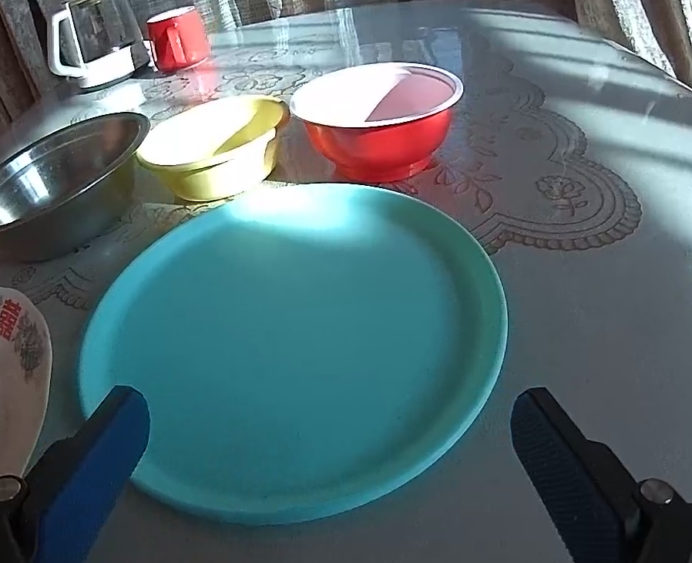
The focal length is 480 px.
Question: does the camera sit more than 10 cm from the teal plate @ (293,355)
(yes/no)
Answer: Yes

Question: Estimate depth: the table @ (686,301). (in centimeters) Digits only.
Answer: 20.5

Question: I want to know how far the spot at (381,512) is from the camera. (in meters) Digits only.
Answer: 0.160

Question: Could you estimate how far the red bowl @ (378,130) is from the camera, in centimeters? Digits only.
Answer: 27.7

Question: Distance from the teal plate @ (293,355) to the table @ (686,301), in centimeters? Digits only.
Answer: 20.7

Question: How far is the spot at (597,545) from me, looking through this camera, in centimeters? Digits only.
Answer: 6.5

